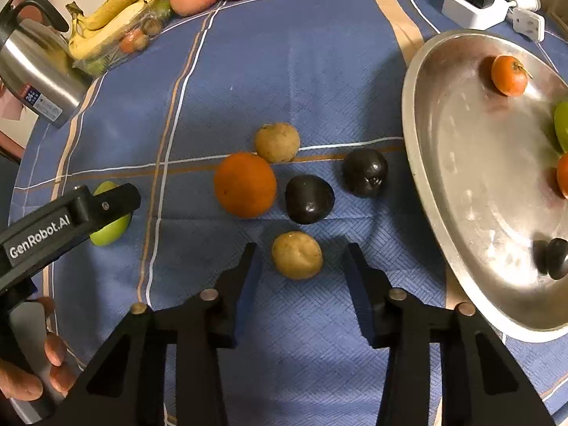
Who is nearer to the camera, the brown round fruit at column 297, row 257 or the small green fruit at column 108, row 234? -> the brown round fruit
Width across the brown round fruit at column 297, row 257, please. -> approx. 2.4 centimeters
